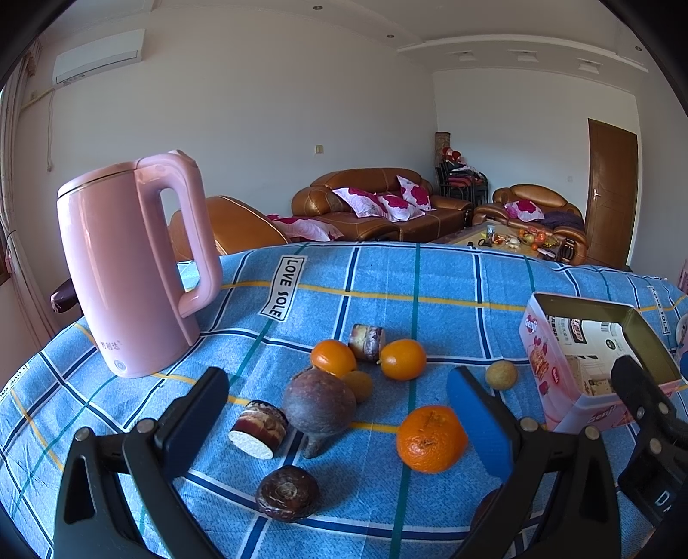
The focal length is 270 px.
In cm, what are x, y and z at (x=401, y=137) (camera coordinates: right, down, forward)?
(91.0, -217.8, 311.7)

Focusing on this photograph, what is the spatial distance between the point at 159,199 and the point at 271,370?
207mm

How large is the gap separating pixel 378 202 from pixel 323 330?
2.212 m

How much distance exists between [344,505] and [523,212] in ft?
11.395

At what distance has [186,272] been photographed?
401mm

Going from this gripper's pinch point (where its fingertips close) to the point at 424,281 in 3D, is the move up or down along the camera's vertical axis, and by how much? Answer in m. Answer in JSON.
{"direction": "up", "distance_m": 0.050}

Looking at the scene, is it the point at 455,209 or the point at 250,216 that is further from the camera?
the point at 455,209

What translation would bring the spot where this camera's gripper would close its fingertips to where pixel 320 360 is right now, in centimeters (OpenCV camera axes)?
(-1.3, 2.0, 8.3)

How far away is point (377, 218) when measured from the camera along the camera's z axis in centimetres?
202.4

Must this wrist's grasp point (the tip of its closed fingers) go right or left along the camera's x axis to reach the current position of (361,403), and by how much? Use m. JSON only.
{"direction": "right", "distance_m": 0.020}

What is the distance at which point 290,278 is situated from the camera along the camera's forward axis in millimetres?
326

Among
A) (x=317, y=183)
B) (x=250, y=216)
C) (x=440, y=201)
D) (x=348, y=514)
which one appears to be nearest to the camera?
(x=348, y=514)

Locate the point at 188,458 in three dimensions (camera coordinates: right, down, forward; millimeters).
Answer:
(-49, 54, 64)

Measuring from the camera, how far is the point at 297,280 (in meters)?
0.321

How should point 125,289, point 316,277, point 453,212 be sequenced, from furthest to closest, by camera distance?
point 453,212 > point 316,277 > point 125,289

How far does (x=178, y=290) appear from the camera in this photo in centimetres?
24.8

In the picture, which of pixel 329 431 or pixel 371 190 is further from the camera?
pixel 371 190

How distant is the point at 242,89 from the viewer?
5.518 ft

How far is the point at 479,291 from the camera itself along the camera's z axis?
28.1 cm

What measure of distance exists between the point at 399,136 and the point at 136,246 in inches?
147.03

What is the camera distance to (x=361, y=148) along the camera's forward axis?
2755 mm

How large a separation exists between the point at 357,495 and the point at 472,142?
15.111ft

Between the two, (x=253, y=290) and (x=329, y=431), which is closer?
(x=329, y=431)

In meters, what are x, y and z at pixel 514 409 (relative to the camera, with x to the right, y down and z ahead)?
(0.145, 0.094, 0.164)

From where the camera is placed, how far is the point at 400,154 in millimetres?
3199

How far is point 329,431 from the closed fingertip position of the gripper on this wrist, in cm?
5.6

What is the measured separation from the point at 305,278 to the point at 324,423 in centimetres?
20.1
